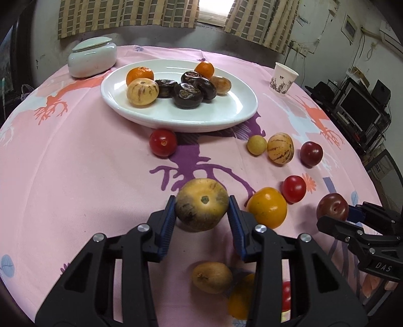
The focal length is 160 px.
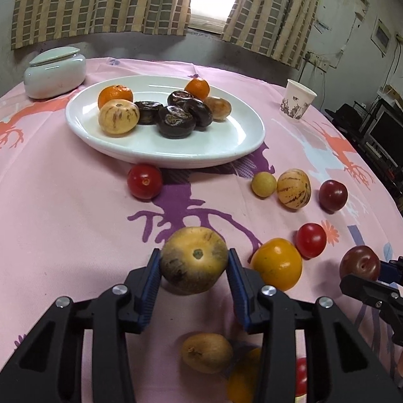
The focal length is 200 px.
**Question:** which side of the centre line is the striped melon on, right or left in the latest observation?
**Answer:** Right

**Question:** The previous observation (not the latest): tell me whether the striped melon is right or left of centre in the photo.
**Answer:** Right

